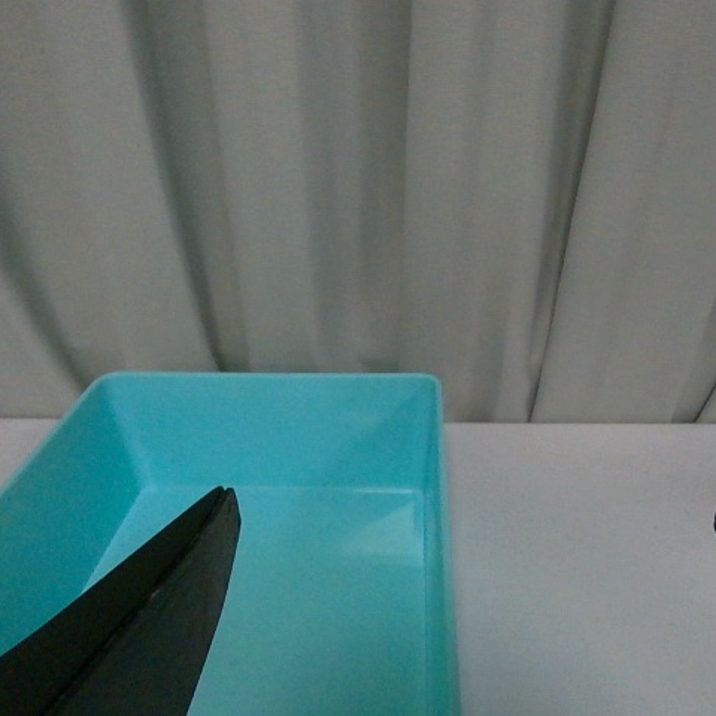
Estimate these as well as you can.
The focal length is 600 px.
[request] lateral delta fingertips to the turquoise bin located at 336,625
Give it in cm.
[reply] 5.6 cm left
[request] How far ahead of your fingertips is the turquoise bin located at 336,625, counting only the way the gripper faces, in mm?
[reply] Around 158 mm
